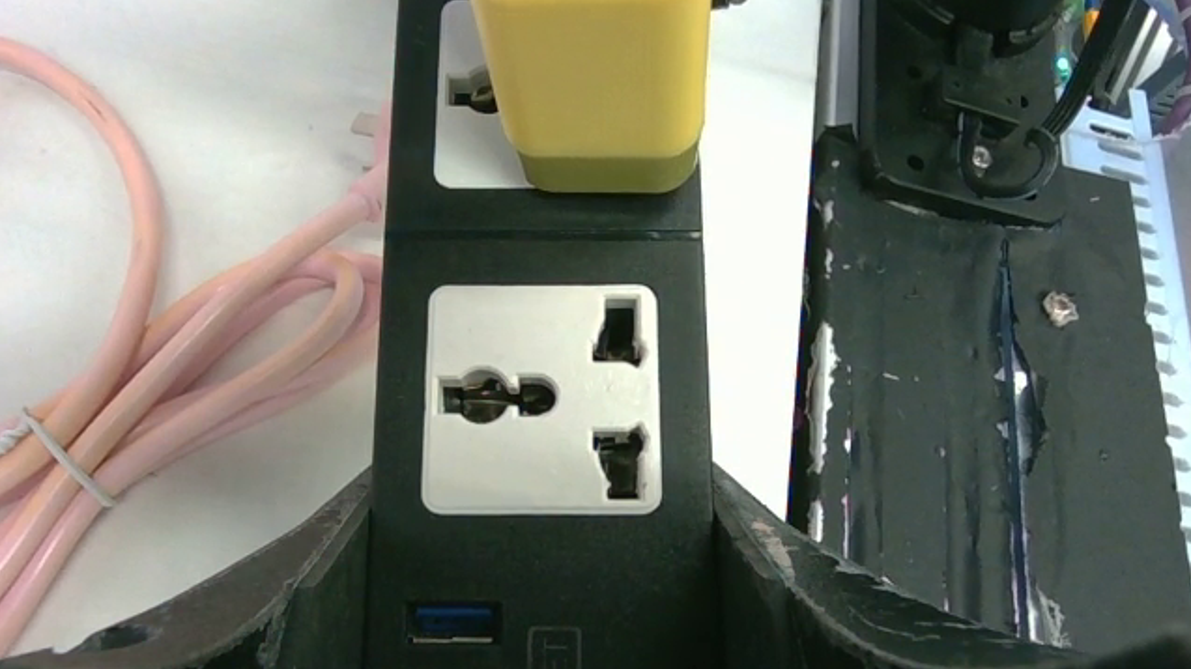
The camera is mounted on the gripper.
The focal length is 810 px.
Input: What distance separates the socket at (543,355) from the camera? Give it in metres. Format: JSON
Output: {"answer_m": 0.118}
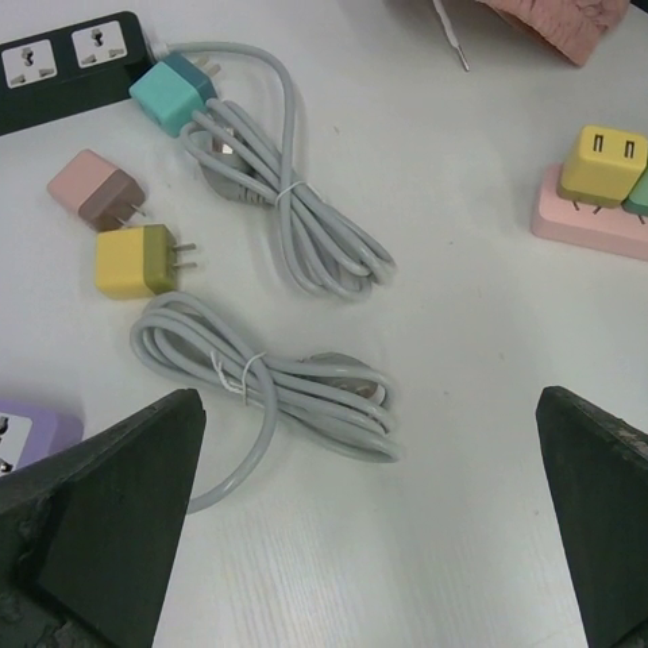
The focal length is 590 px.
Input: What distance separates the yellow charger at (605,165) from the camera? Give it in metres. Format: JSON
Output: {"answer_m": 0.332}
